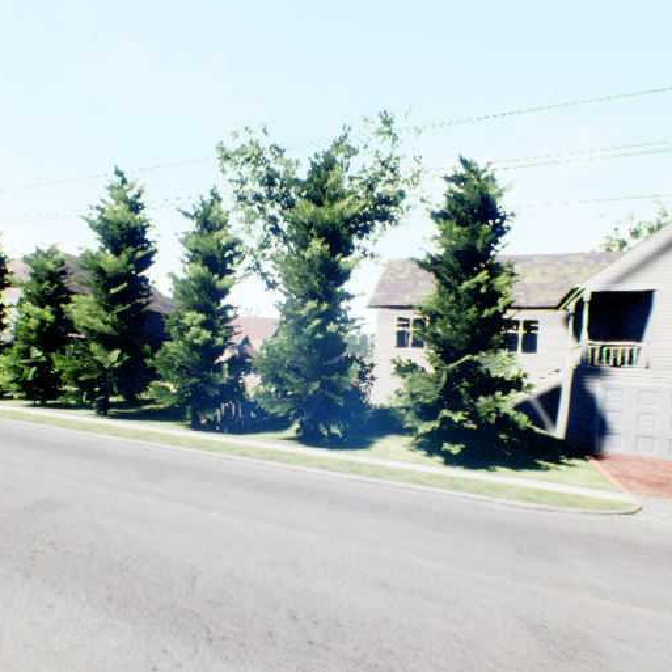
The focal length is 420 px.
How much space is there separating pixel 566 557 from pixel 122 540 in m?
7.09

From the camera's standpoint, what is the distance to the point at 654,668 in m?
4.18

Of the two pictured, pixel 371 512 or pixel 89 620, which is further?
pixel 371 512

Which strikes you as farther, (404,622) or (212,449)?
(212,449)

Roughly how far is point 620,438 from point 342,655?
1807 centimetres

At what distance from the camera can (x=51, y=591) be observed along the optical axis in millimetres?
4288

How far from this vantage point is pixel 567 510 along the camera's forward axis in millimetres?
9741

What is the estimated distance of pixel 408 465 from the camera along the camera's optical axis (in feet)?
43.7

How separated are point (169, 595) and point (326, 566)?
2.14m

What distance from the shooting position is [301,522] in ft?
24.2

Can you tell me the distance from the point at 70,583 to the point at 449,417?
11918 mm

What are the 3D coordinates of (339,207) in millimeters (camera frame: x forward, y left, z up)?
(17245, -80, 5039)

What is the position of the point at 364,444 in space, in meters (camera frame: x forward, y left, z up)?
(16.03, -1.06, -4.26)

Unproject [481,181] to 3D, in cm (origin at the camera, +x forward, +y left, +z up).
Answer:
(1496, -482, 512)

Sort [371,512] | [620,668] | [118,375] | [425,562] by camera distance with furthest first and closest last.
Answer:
[118,375], [371,512], [425,562], [620,668]

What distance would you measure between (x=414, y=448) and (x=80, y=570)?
1243 cm

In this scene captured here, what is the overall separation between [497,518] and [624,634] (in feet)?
13.6

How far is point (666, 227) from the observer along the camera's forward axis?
17.8 metres

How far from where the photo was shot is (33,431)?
46.4 ft

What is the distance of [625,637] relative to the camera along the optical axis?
15.4ft

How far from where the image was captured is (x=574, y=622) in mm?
4896

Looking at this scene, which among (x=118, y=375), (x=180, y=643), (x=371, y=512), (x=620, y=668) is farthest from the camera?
(x=118, y=375)

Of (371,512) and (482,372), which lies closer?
(371,512)
